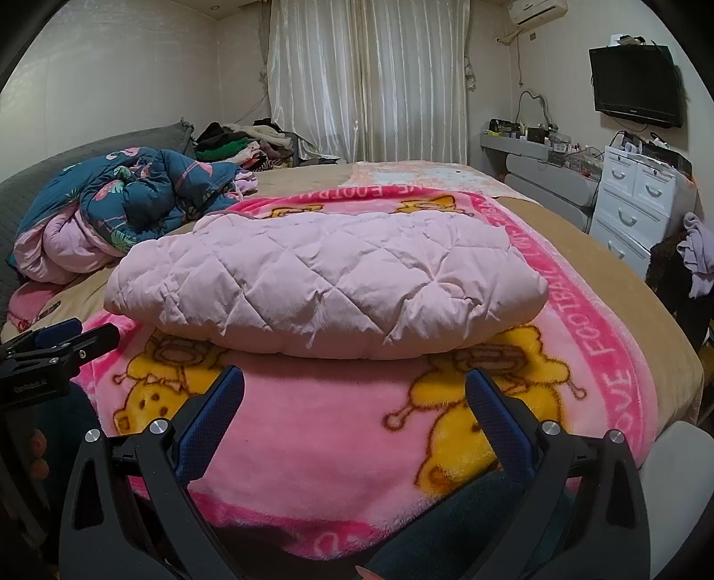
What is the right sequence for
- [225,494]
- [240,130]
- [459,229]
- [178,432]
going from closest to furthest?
[178,432] → [225,494] → [459,229] → [240,130]

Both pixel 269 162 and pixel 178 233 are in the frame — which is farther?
pixel 269 162

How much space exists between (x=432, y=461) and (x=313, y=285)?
195 mm

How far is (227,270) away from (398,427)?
0.238 meters

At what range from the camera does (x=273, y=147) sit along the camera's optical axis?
222.3 cm

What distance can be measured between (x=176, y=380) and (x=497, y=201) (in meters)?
0.991

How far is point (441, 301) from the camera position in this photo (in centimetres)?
24.1

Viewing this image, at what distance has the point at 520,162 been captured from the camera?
1784 mm

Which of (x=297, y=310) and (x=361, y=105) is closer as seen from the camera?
(x=297, y=310)

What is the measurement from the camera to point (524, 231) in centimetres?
56.7

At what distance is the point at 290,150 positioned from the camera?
243.4 cm

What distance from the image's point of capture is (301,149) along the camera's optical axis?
2624mm

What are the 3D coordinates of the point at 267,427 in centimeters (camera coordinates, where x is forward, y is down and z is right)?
(22.8, 12.8, -8.3)

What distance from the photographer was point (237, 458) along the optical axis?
20.1cm

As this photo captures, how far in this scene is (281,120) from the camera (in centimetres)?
243.9

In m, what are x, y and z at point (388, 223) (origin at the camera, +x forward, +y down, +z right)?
(0.364, -0.095, 0.045)

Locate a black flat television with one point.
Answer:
(635, 85)

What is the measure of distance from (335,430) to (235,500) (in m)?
0.115
